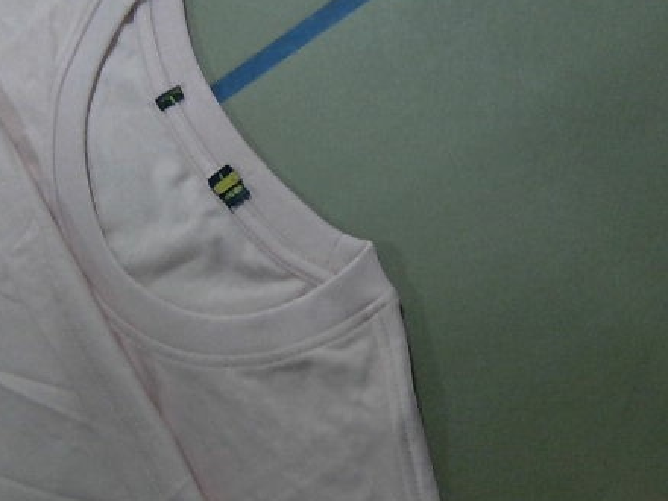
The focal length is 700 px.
what is distance of the surface at column 228, row 284 to the camera

It's 273 mm away.

Tell me the distance between the camera and the collar at column 76, row 220.

292 mm, roughly.

depth from camera for the surface at column 325, row 243

It's roughly 267 mm from the lens.

Okay, the surface at column 210, row 29 versus the surface at column 597, row 381: which one's closer to the camera?

That's the surface at column 597, row 381.

More than 200 mm between the camera and the surface at column 205, row 55? (yes/no)

yes

